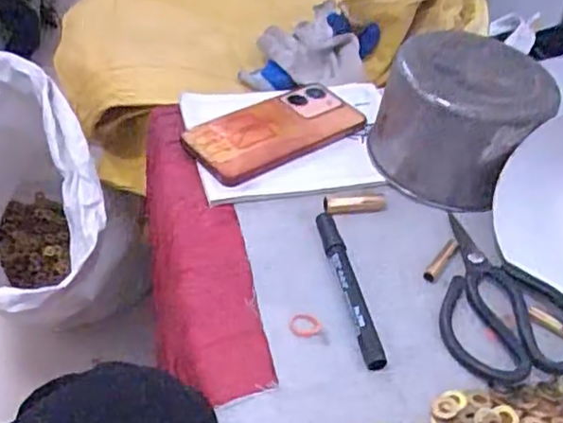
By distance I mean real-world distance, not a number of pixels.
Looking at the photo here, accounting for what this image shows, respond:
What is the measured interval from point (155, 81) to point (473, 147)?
390mm

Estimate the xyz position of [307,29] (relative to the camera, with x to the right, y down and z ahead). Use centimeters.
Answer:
(3.4, -23.9, 83.8)

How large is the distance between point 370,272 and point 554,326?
0.426 ft

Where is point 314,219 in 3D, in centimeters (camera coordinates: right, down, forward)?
(2.5, 0.6, 48.7)

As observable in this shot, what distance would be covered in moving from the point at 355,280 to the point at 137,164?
42.7 cm

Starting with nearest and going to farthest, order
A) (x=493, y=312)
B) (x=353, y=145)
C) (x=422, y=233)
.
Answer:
(x=493, y=312) → (x=422, y=233) → (x=353, y=145)

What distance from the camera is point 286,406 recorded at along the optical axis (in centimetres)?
37.9

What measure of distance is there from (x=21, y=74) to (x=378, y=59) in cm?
40.9

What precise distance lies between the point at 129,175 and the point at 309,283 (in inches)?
15.79

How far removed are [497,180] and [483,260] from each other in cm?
6.7

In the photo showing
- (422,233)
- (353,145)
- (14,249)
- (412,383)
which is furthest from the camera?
(14,249)

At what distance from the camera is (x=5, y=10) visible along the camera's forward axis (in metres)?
1.068

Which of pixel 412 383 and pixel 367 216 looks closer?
pixel 412 383

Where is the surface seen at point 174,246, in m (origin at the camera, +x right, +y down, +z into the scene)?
(-0.079, 0.026, 0.470)

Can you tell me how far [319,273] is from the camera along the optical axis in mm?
451

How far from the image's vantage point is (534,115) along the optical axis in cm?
46.7

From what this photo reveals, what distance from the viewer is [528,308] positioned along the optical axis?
1.445ft

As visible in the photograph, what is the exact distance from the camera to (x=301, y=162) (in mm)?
535

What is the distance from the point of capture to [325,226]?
474mm

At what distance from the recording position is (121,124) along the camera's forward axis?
0.786m

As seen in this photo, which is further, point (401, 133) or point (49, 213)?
point (49, 213)

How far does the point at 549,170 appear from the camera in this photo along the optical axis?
0.476 metres

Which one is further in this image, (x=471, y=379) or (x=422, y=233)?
(x=422, y=233)
